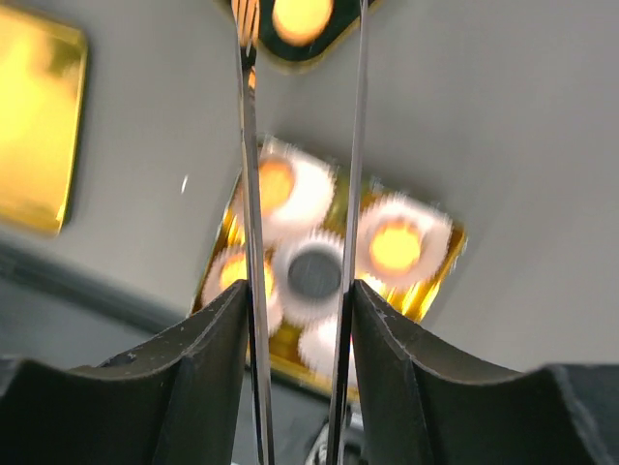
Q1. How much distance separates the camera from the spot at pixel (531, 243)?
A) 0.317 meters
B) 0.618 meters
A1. A

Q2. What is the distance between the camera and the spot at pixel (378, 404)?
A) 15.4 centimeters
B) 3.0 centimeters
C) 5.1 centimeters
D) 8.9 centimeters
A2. D

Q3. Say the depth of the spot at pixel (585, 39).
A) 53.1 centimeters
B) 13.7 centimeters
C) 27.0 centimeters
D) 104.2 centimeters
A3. C

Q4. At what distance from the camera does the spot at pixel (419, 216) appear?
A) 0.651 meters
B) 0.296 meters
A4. B

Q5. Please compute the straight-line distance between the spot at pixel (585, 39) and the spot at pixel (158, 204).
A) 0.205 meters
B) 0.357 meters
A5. B

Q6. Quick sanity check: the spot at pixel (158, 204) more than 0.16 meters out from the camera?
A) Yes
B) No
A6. A

